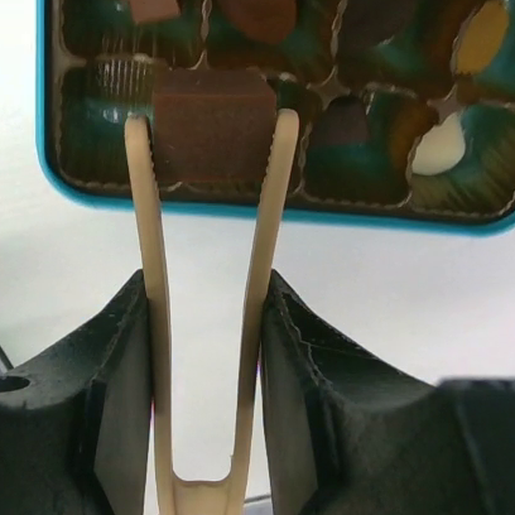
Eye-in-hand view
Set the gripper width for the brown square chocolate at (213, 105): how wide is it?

Roughly 2.4cm

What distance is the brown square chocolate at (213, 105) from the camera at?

Roughly 10.5cm

